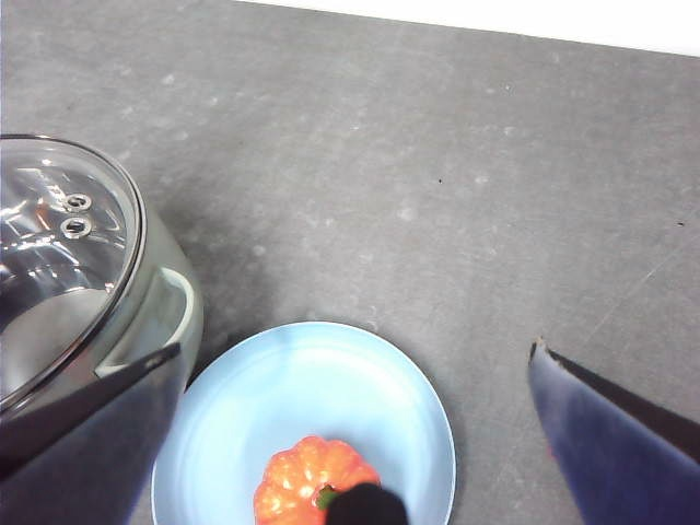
Prompt: the move, not forward, that aims the claw at the plate near (326, 380)? Answer in a sentence.
Response: Centering the claw on the plate near (326, 380) means moving it 0.024 meters to the left and 0.151 meters down.

Prompt: Please say distance from gripper finger tip until the lid near (69, 202). Answer in a sentence.
Response: Right now, the lid near (69, 202) is 0.330 meters from the gripper tips.

Prompt: What's the remaining forward stroke to the plate near (326, 380)? Answer in a sentence.
Response: The axial distance from the jaws to the plate near (326, 380) is 0.206 meters.

